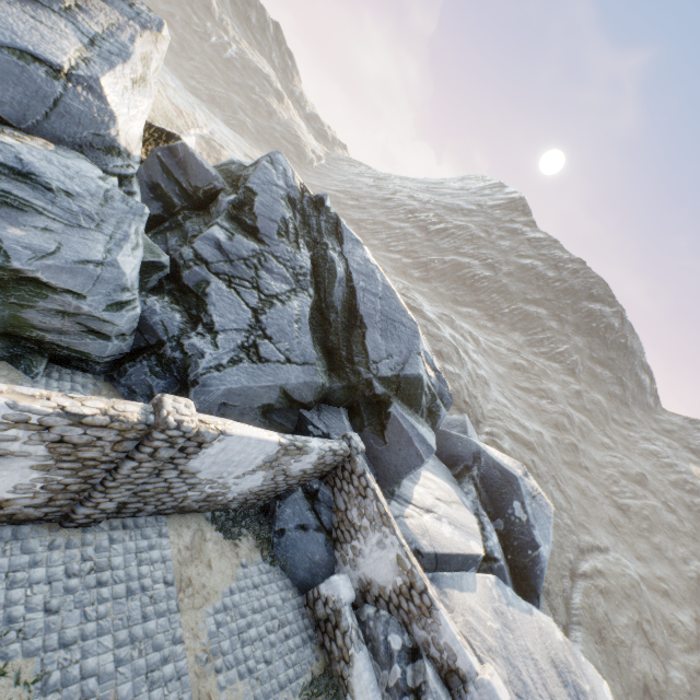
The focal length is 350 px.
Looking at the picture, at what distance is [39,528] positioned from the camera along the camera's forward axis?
6219 mm

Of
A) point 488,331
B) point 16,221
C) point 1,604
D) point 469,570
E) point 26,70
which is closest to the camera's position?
point 1,604

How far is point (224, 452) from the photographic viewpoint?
734cm

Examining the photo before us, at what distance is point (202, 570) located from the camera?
7.92 m

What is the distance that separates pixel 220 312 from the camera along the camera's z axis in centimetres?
1033

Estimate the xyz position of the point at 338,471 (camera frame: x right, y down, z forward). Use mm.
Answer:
(-352, 3740, 10734)

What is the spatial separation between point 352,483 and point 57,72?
13723 millimetres

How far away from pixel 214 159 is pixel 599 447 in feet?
272

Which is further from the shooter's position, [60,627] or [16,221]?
[16,221]

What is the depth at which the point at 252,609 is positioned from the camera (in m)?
8.17

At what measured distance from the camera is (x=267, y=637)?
8.01 metres

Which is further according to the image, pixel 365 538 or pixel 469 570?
pixel 469 570

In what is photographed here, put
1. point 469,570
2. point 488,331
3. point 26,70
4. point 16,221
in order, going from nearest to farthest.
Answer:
1. point 16,221
2. point 26,70
3. point 469,570
4. point 488,331

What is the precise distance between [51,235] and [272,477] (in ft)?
24.7

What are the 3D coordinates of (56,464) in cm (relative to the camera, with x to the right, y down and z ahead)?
(-453, 176, 539)

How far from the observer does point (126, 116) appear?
35.9 feet

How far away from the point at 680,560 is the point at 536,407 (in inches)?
894

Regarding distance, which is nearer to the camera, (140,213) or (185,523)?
(185,523)

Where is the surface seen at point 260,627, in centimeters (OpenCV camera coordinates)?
(-205, 637, 805)

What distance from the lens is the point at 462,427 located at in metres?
21.7

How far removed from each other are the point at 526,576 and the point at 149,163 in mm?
23442

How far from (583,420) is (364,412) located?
197 feet

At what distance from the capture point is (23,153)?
8086mm
